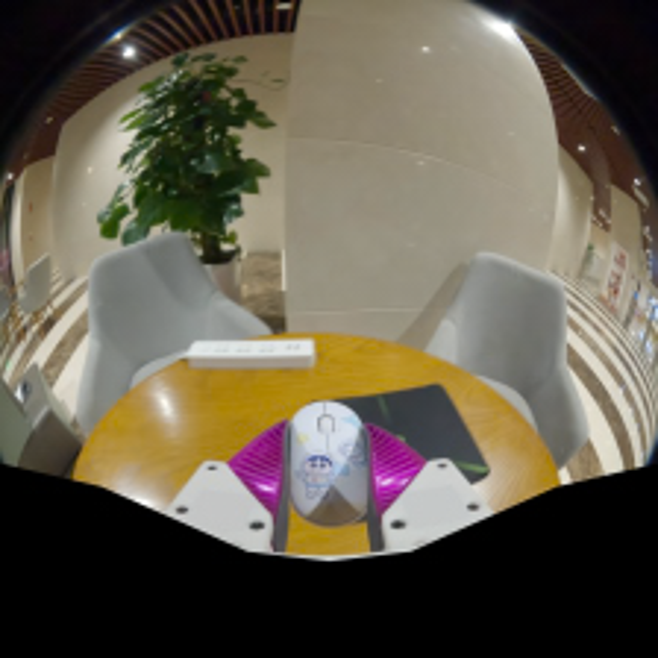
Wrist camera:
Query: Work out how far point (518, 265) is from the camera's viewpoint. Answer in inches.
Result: About 31.2 inches
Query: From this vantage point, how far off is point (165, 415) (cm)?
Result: About 33.8 centimetres
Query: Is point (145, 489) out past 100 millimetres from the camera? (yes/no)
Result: Yes
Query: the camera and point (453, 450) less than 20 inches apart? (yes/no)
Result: Yes
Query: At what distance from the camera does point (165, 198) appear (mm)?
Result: About 932 millimetres
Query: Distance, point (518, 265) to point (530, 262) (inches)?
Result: About 16.2 inches
